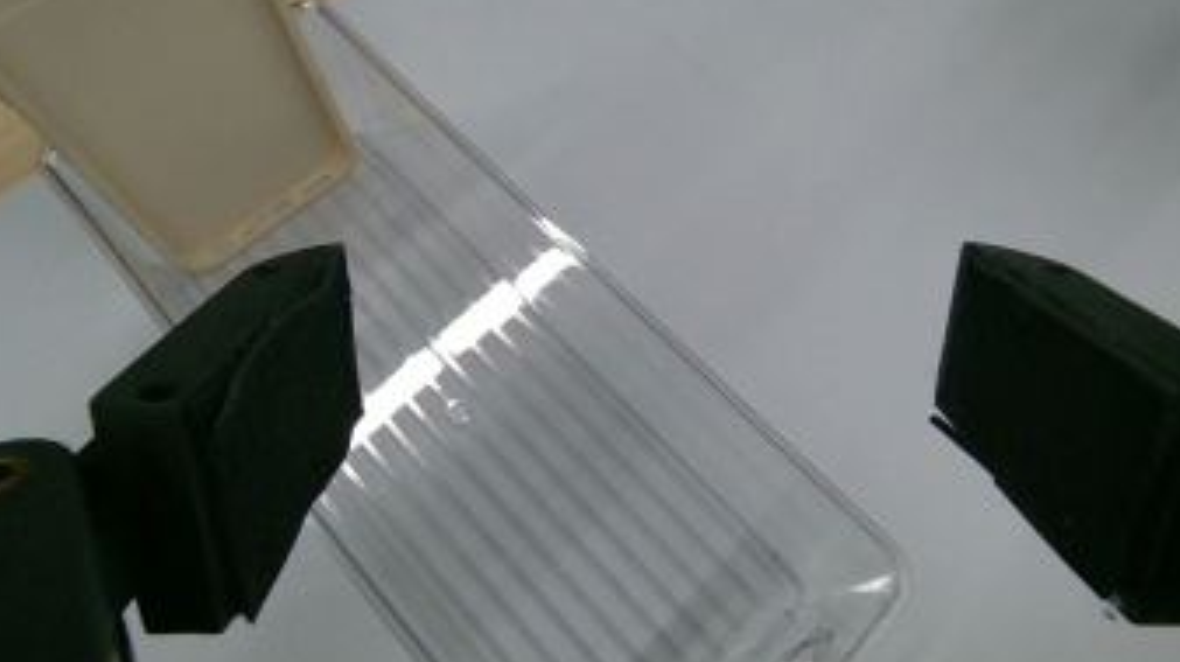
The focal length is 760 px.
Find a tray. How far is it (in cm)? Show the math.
Location: (604, 551)
Edge pixels: (330, 536), (591, 262)
Size in the image = √((591 - 330)² + (536 - 262)²) = 378 px
Actual size ≈ 13.3 cm
Depth = focal length · actual size / size in the image = 760 · 13.3 / 378 = 26.7 cm
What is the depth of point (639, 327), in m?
0.28
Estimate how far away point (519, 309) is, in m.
0.28
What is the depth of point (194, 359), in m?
0.07
